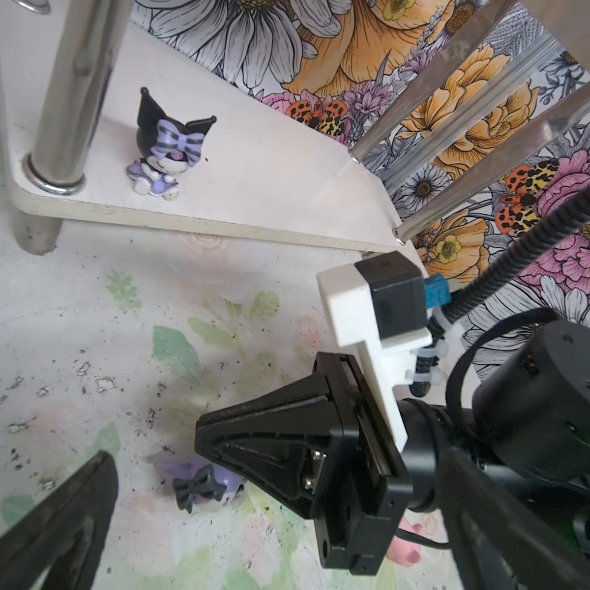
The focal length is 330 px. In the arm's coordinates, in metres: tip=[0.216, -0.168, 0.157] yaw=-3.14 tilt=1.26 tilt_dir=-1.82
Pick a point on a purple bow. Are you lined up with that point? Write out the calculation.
Purple bow: at (171, 140)
Going straight down, the gripper lands at: (109, 530)
Error right in the picture ≈ -0.053 m (measured parallel to the ground, though from here the point appears right of the landing spot)
Error up in the picture ≈ 0.165 m
Picture right, in the arm's axes = (cos(yaw), sin(yaw)) = (cos(-3.14), sin(-3.14)) = (-1.000, -0.002)
Picture up, in the arm's axes = (-sin(yaw), cos(yaw)) = (0.002, -1.000)
Move = error right · picture right + error up · picture up = -0.053 · (-1.000, -0.002) + 0.165 · (0.002, -1.000) = (0.053, -0.165) m
New position = tip + move = (0.216, -0.168) + (0.053, -0.165) = (0.269, -0.333) m
Distance to move = √(0.053² + (-0.165)²) = 0.173 m
Lined up (within 0.02 m)? 0.173 ≥ 0.02, so no
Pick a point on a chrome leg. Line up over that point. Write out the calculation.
Chrome leg: at (60, 117)
Going straight down, the gripper lands at: (109, 530)
Error right in the picture ≈ -0.101 m
Error up in the picture ≈ 0.137 m
Picture right, in the arm's axes = (cos(yaw), sin(yaw)) = (cos(-3.14), sin(-3.14)) = (-1.000, -0.002)
Picture up, in the arm's axes = (-sin(yaw), cos(yaw)) = (0.002, -1.000)
Move = error right · picture right + error up · picture up = -0.101 · (-1.000, -0.002) + 0.137 · (0.002, -1.000) = (0.101, -0.137) m
New position = tip + move = (0.216, -0.168) + (0.101, -0.137) = (0.317, -0.305) m
Distance to move = √(0.101² + (-0.137)²) = 0.170 m
Already lined up (within 0.02 m)? 0.170 ≥ 0.02, so no
